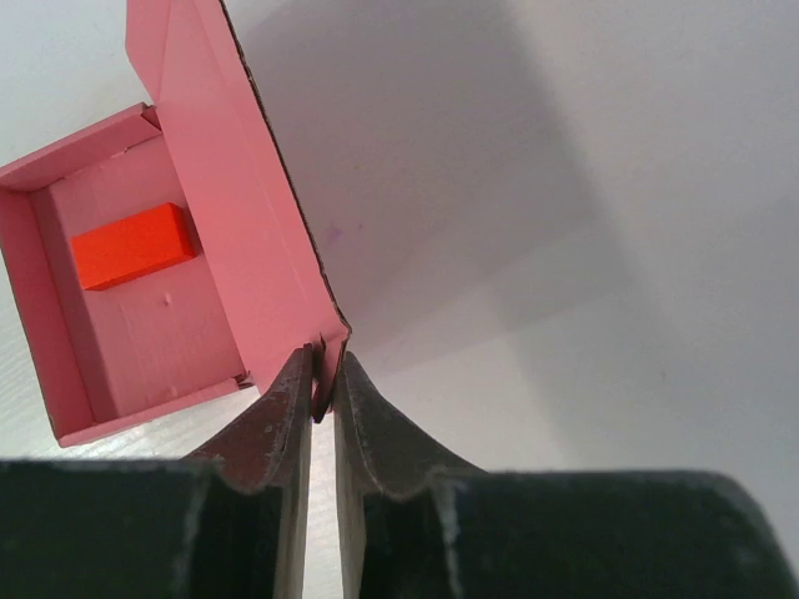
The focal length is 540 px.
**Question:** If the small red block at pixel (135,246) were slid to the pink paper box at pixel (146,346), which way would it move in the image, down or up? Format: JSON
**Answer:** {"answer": "down"}

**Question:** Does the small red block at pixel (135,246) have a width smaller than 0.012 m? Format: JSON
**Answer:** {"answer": false}

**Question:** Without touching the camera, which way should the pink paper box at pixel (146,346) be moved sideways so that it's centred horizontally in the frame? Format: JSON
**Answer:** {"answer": "right"}

